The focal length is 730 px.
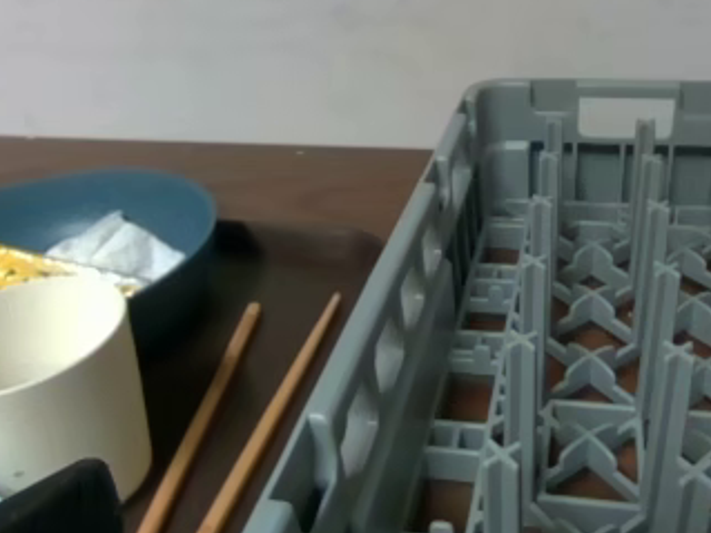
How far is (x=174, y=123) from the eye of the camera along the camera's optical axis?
69.5 centimetres

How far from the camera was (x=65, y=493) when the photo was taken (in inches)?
3.63

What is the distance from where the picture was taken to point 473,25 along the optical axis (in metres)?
0.561

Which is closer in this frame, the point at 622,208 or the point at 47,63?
the point at 622,208

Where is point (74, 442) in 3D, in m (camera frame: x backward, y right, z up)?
(-0.289, -0.103, -0.066)

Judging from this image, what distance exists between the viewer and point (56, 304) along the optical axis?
1.061 ft

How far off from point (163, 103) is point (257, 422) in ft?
1.370

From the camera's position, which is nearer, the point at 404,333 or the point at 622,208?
the point at 404,333

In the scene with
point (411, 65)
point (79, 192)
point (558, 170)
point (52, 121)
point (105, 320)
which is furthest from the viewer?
point (52, 121)

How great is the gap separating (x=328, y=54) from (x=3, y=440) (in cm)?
42.5

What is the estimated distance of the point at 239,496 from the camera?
0.317 meters

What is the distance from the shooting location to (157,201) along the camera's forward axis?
0.504 metres

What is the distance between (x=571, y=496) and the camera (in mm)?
277

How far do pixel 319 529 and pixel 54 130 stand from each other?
0.632 m

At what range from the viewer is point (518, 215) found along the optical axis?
47.8cm

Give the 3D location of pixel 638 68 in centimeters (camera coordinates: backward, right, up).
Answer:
(-53.6, 22.1, 15.5)

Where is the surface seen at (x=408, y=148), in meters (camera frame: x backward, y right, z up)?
(-0.633, 0.049, 0.104)

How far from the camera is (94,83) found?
699 mm

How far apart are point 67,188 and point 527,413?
37.6 cm

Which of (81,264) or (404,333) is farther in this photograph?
(81,264)

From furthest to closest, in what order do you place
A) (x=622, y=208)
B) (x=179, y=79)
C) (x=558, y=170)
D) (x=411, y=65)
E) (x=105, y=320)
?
(x=179, y=79) → (x=411, y=65) → (x=622, y=208) → (x=558, y=170) → (x=105, y=320)

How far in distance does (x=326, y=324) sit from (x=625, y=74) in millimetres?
319

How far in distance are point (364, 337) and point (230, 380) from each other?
6.29 inches
